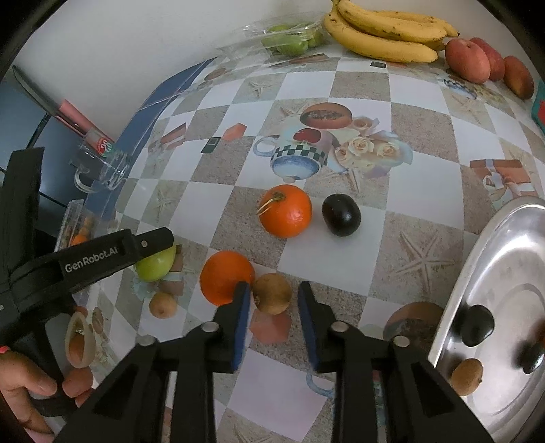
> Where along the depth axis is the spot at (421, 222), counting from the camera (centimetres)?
12.1 cm from the camera.
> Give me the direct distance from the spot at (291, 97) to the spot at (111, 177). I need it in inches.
Straight line: 13.6 in.
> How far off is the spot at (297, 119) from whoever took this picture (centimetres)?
Roughly 19.1 cm from the viewpoint.
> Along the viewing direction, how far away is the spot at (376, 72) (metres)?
Maybe 0.173 m.
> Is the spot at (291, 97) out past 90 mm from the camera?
Yep.
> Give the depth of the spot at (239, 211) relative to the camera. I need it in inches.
Estimated at 7.1 in.
